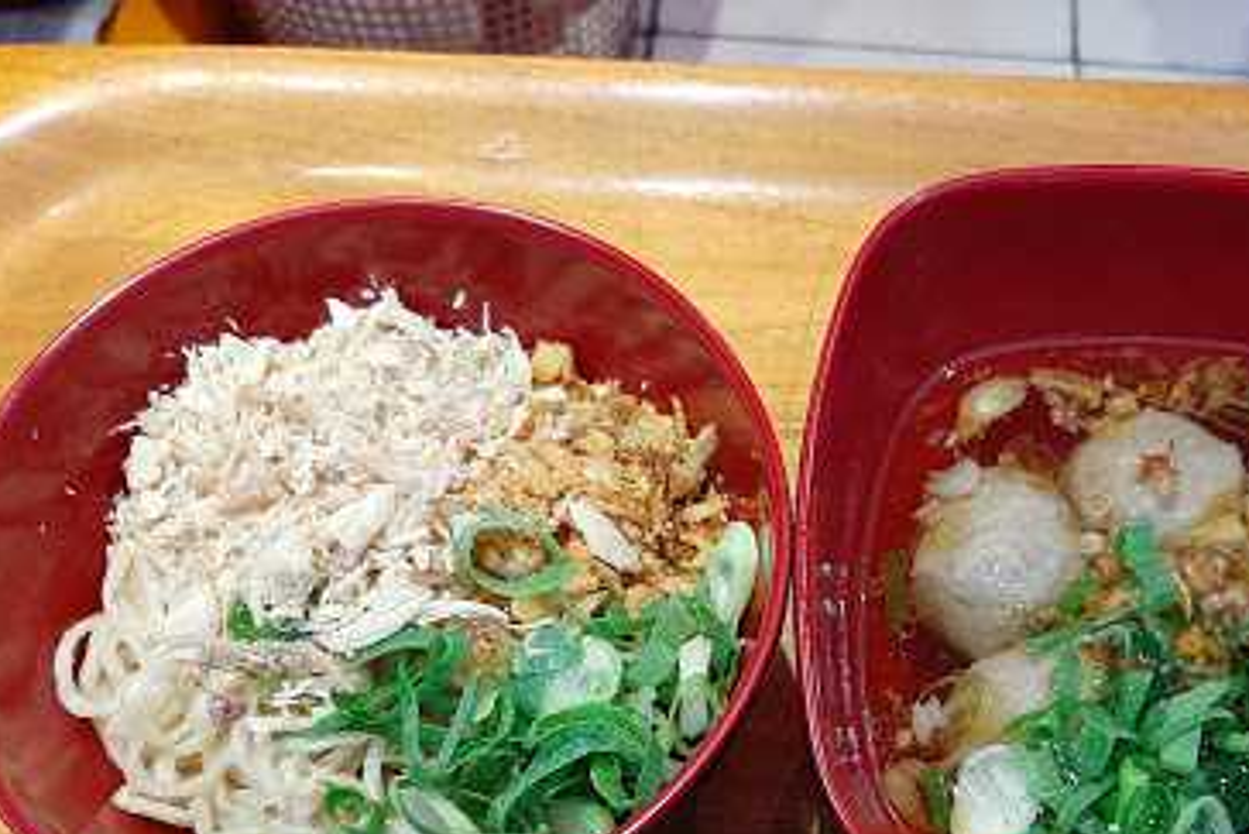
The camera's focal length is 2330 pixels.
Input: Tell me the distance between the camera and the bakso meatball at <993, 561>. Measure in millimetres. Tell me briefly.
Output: It's about 391mm away.
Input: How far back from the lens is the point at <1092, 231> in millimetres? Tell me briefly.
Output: The point at <1092, 231> sits about 399mm away.
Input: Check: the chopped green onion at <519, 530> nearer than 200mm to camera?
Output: No
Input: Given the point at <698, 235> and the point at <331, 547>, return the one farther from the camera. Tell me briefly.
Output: Looks like the point at <698, 235>.
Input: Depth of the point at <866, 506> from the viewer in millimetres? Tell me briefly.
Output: 398mm from the camera.
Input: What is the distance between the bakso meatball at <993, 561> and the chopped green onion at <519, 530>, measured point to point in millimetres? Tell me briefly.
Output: About 79mm apart.
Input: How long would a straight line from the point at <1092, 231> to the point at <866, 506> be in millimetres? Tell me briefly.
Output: Best guess: 61mm.
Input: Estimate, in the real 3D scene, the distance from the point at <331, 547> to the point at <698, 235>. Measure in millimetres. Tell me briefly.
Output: I get 102mm.
